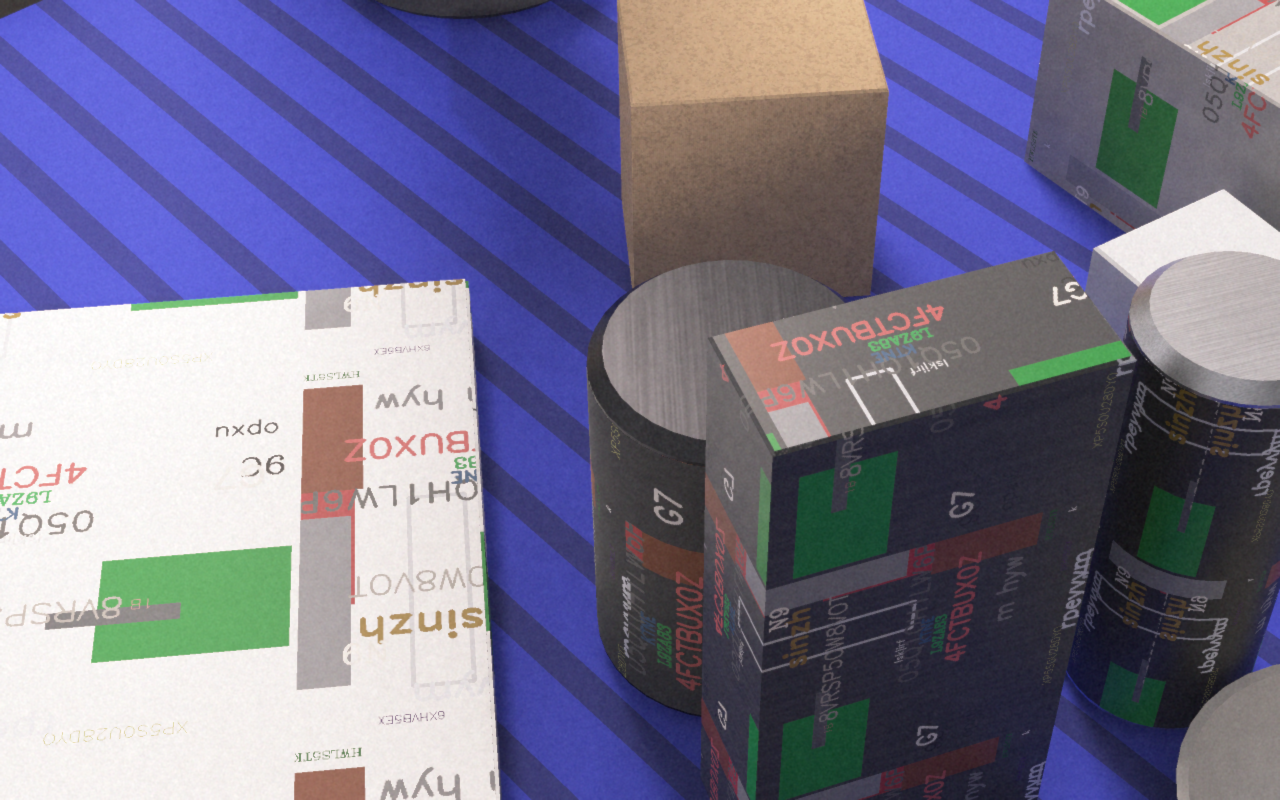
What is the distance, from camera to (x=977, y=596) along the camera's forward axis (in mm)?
465

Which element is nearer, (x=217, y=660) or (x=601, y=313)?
(x=217, y=660)

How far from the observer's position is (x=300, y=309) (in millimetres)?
649

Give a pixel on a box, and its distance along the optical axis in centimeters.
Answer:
(903, 536), 44.0 centimeters

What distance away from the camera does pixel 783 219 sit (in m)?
0.66

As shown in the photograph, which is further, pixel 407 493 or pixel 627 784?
pixel 407 493

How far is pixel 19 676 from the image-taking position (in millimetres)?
548

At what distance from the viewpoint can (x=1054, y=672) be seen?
0.50 m

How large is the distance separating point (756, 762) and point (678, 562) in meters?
0.06

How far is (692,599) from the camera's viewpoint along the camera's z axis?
522mm

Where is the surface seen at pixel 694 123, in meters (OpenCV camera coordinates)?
(0.017, -0.085, 0.625)

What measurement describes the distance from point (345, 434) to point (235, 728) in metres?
0.11

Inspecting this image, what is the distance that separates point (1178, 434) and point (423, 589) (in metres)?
0.21

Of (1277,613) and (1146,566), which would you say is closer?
(1146,566)

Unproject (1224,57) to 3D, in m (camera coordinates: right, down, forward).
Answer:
(0.183, -0.107, 0.636)

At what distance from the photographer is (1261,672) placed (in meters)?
0.54

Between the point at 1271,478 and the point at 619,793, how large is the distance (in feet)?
0.62

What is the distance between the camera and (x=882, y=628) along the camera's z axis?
0.46 m
